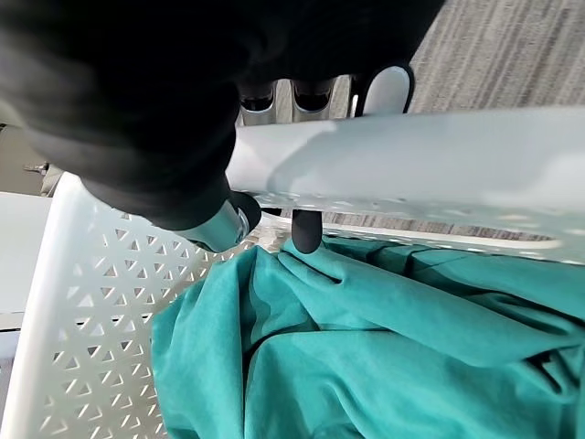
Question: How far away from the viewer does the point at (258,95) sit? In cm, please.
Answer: 11.6 centimetres

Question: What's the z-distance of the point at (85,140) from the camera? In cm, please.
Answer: 4.9 centimetres

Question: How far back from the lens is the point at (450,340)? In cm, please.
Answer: 12.4 centimetres

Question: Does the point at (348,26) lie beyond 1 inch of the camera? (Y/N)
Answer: Y

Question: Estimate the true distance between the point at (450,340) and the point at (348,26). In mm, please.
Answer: 123 millimetres

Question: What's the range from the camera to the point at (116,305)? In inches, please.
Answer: 6.3 inches

